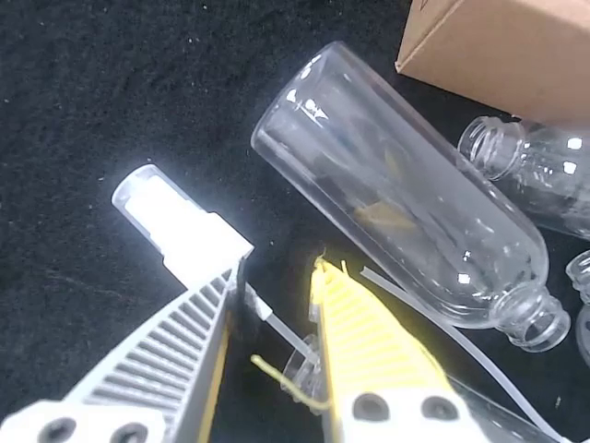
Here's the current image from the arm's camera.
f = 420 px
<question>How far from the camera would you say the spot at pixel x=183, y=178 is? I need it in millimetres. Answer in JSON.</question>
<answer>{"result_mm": 146}</answer>
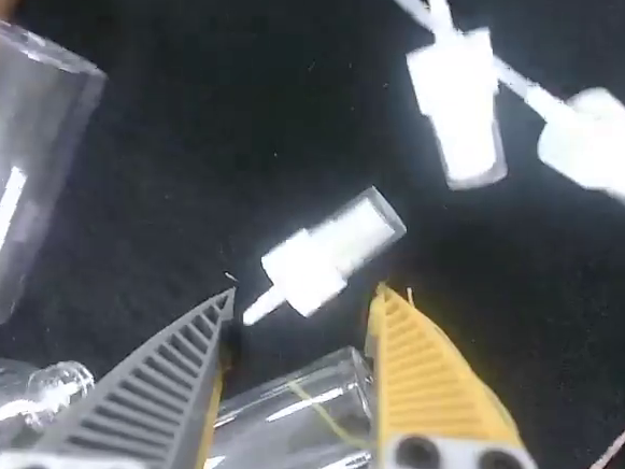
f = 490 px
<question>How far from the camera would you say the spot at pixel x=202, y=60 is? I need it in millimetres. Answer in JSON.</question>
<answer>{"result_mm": 168}</answer>
